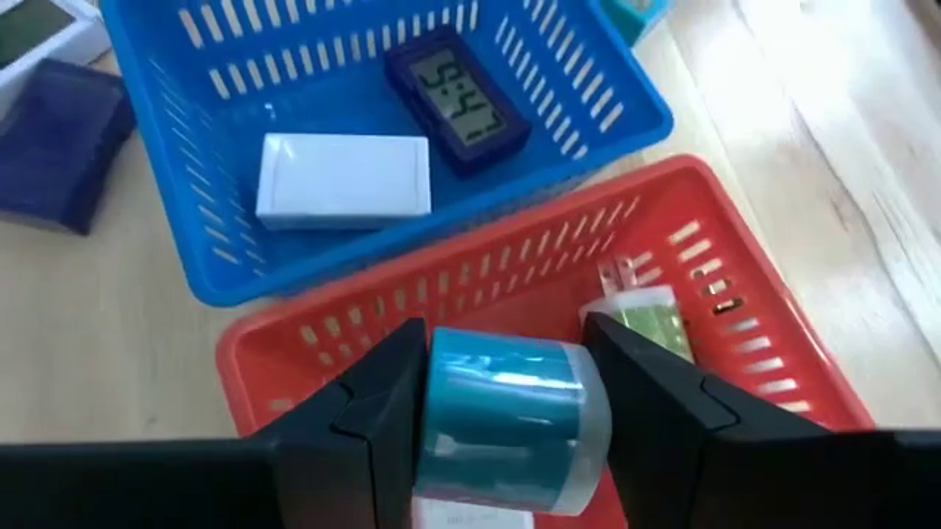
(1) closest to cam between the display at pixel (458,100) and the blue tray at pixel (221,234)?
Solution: the blue tray
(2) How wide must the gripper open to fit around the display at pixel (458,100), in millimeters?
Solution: 35 millimeters
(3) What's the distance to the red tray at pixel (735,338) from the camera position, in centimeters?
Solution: 16.0 centimeters
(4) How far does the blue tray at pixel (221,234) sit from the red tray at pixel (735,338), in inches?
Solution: 6.7 inches
